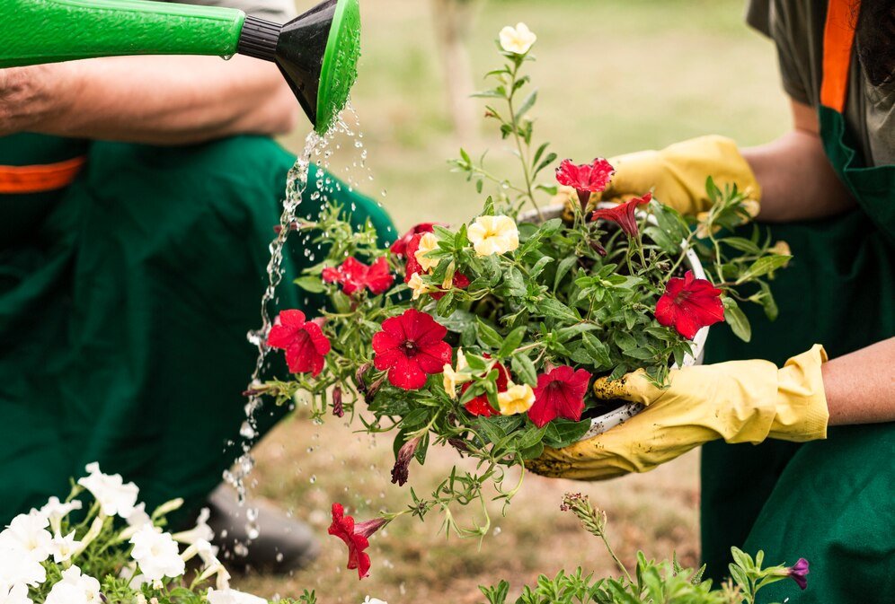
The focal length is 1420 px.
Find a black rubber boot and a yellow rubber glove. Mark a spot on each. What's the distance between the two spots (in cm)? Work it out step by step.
Black rubber boot: at (269, 538), depth ≈ 158.7 cm
Yellow rubber glove: at (698, 415), depth ≈ 109.4 cm
Gap in the image plane ≈ 43.3 cm
Depth gap = 158.7 − 109.4 = 49.3 cm
Distance = √(gap in the image plane² + depth gap²) = √(43.3² + 49.3²) = 65.6 cm
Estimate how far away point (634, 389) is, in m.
1.070
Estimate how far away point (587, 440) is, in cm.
108.6
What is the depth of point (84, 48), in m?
1.062
